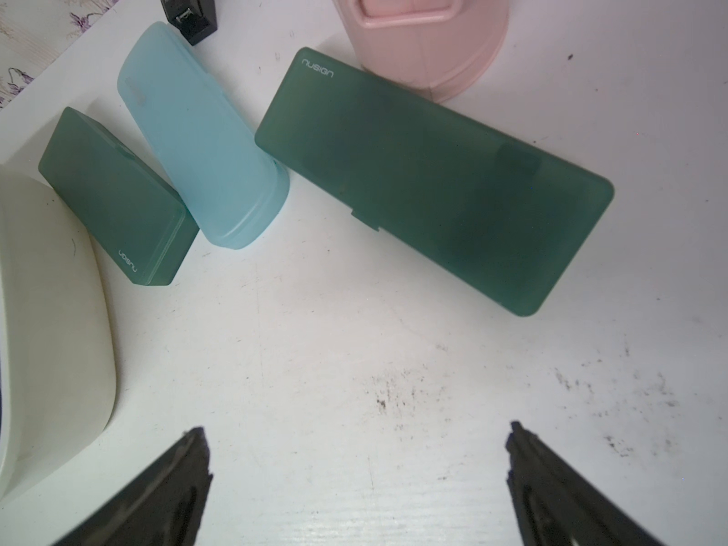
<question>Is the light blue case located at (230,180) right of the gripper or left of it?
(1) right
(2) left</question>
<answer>(2) left</answer>
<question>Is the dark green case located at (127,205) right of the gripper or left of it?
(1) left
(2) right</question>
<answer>(1) left</answer>
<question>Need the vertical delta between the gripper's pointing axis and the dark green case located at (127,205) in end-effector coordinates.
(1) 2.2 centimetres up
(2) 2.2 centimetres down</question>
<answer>(1) 2.2 centimetres up</answer>
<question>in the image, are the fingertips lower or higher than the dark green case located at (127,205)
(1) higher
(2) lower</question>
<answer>(2) lower</answer>
